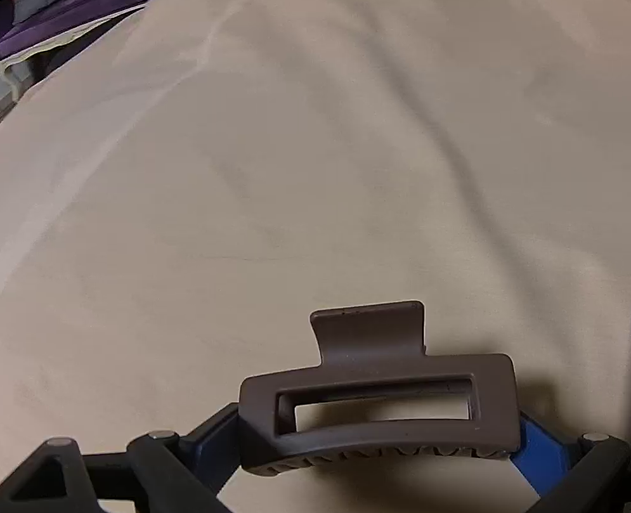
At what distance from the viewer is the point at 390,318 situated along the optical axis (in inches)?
4.95

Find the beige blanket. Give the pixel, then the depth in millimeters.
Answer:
(368, 163), 258 millimeters

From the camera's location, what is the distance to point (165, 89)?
415 millimetres

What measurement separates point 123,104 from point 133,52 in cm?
19.0

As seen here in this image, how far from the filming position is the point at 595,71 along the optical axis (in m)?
0.303

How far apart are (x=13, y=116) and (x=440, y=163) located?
737 millimetres

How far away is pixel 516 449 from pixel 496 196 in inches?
5.98

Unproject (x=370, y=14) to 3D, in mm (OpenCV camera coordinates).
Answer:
(42, -214, 377)

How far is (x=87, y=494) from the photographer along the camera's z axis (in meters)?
0.066

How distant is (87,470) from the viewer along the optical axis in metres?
0.074

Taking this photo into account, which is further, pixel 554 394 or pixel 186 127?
pixel 186 127

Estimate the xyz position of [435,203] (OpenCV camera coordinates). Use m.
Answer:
(0.058, -0.027, 0.226)

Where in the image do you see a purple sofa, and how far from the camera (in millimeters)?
(70,4), 1453 millimeters

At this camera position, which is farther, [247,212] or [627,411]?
[247,212]

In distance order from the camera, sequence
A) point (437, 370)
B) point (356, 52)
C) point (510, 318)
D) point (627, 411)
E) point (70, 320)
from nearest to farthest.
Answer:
point (437, 370)
point (627, 411)
point (510, 318)
point (70, 320)
point (356, 52)

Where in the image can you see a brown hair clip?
(378, 404)

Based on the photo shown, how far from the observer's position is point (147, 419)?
0.642 ft

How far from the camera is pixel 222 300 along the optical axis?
0.742 ft

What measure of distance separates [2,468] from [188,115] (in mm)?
285

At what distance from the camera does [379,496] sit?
150mm
